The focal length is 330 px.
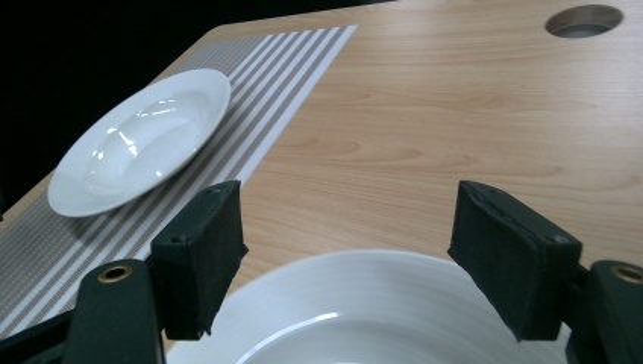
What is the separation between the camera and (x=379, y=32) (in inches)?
14.42

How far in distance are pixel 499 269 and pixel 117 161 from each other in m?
0.40

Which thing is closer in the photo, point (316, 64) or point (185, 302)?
point (185, 302)

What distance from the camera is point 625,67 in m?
0.22

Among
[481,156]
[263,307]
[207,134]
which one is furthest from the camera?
[207,134]

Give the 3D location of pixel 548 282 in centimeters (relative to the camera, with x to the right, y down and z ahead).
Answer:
(4.6, 2.0, 6.7)

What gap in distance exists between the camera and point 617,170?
17.8 cm

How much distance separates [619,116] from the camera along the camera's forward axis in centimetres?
19.8

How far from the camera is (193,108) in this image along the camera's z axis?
0.37 m

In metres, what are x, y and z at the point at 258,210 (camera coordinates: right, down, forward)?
(-0.048, 0.021, 0.257)

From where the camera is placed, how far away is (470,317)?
0.394 ft

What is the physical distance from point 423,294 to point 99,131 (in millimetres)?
409

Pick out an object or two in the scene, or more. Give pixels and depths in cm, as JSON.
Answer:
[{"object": "white deep plate", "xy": [140, 140], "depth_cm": 38.8}, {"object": "striped grey placemat", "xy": [46, 249], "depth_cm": 33.0}]

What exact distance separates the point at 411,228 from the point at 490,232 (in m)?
0.12

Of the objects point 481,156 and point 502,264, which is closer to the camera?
point 502,264

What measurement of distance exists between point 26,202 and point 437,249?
49.1cm

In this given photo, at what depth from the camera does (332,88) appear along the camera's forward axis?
328 millimetres

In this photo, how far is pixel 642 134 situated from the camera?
18.7 cm
